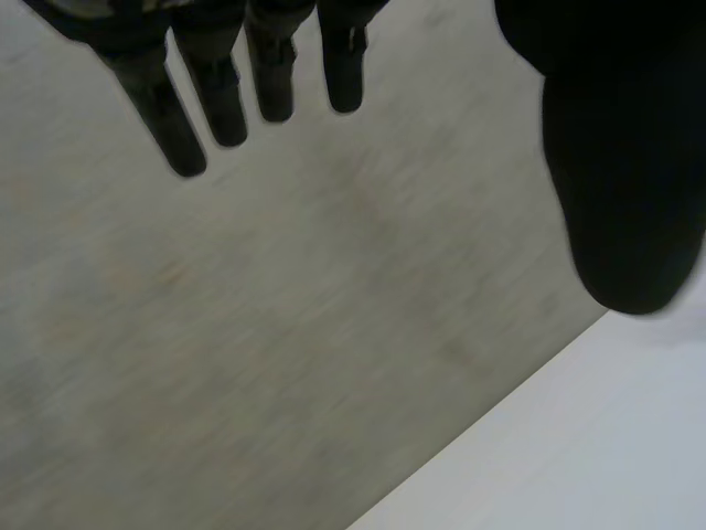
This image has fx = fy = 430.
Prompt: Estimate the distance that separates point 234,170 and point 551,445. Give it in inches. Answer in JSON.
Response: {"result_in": 20.6}

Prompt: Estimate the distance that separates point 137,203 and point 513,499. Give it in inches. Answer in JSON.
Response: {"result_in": 22.1}

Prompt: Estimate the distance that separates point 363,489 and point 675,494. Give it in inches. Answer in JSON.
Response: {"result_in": 14.5}

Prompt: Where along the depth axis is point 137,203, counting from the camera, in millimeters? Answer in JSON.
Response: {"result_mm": 559}

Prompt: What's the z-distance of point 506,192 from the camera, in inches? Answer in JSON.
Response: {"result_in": 27.6}

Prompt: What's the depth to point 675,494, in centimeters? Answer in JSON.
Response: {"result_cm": 34.4}

